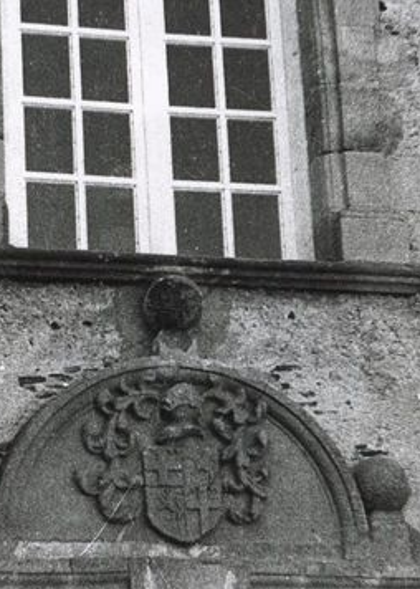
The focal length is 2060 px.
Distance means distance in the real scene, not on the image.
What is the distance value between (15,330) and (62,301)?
0.19 m

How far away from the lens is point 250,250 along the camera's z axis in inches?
283

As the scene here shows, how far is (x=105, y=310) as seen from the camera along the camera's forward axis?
679 cm

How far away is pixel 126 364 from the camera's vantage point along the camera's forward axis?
667 centimetres

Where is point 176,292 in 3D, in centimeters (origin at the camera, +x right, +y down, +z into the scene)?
(-11, -1, 676)

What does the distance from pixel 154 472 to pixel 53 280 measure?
0.73 metres

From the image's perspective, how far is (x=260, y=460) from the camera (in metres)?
6.67

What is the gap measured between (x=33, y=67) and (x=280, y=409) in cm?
154

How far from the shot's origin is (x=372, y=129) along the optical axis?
729 cm

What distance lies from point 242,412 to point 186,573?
23.2 inches

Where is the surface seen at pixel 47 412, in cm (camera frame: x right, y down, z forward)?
(-52, 38, 654)

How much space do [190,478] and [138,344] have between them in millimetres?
500

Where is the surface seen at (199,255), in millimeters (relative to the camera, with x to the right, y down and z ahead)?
(-37, -133, 7066)

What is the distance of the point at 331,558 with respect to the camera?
6.59m

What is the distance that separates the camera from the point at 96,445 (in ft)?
21.5

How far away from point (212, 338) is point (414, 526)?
36.0 inches

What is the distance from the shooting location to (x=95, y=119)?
724 cm

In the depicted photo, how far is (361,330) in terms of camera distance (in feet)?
22.9
